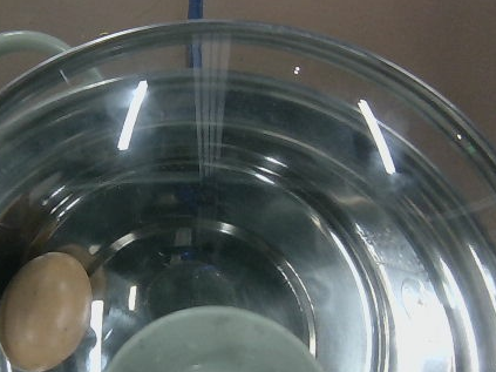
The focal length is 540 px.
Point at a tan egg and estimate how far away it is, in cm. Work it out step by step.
Position in the image: (43, 309)
Opposite edges: (21, 368), (67, 255)
Size in the image = √((67 − 21)² + (368 − 255)²) = 122 px
Physical size ≈ 5.5 cm
Distance = focal length × physical size / size in the image = 540 × 5.5 / 122 = 24.3 cm
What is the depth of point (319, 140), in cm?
21.0
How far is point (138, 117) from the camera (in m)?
0.214
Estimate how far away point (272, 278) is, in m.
0.282
